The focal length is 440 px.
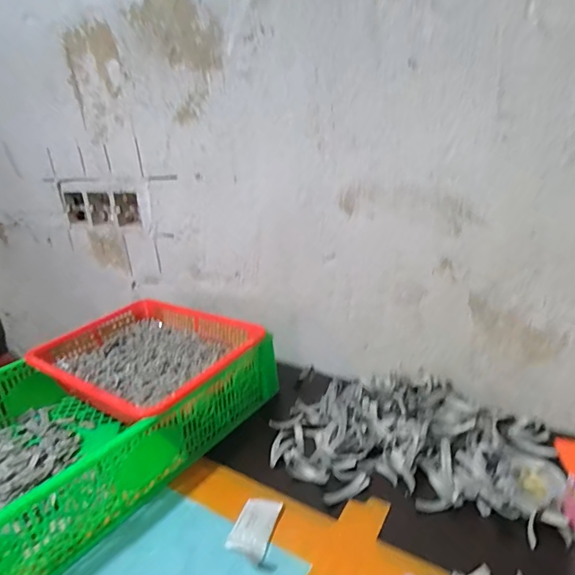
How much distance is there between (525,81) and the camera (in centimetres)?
46.0

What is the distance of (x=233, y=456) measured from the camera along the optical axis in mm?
548

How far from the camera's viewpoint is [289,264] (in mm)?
689

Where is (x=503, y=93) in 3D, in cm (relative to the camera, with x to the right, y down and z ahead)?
(23.2, -20.8, 47.4)

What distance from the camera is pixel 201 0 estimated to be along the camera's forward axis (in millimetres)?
625

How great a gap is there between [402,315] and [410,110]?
27.1 cm

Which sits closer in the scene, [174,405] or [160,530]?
[160,530]

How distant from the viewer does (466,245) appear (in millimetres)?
546

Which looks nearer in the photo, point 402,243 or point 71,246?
point 402,243

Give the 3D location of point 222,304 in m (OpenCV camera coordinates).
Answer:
(-0.123, 0.032, 0.824)

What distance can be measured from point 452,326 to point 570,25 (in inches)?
13.72

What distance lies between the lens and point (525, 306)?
20.88 inches

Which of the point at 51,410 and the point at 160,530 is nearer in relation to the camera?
the point at 160,530

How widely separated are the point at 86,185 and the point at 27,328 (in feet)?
1.904

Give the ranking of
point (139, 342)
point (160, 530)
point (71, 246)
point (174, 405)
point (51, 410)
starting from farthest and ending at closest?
point (71, 246) → point (139, 342) → point (51, 410) → point (174, 405) → point (160, 530)

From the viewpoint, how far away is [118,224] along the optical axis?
0.923m

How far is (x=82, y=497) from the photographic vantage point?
443 mm

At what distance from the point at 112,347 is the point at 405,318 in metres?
0.469

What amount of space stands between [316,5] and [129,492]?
61.9 centimetres

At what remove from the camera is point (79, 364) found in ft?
2.180

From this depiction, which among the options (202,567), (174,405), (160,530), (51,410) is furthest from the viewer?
(51,410)

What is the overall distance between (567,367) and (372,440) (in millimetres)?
252

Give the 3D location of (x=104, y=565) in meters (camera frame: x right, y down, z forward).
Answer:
(-0.176, 0.268, 0.416)
